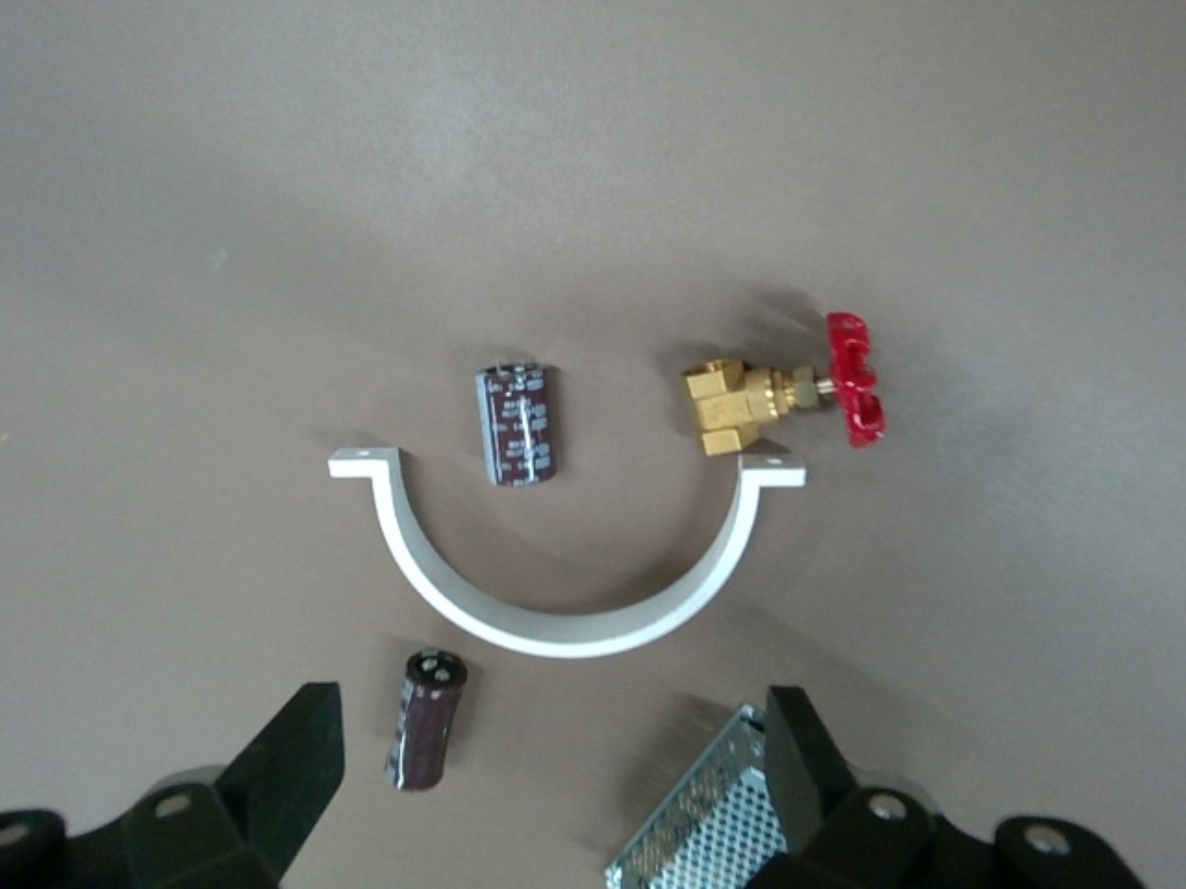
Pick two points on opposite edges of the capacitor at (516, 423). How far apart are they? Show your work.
Physical size ≈ 2.7 cm
Opposite edges: (483, 428), (549, 420)
Apparent size = √((549 − 483)² + (428 − 420)²) = 66 px
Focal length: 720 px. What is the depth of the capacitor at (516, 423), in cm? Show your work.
Depth = focal length × physical size ÷ apparent size = 720 × 2.7 ÷ 66 = 29.5 cm
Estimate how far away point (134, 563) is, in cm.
34.9
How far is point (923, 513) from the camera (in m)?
0.314
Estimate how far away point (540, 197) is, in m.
0.288
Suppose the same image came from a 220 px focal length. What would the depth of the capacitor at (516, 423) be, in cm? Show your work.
Depth = focal length × physical size ÷ apparent size = 220 × 2.7 ÷ 66 = 9.0 cm
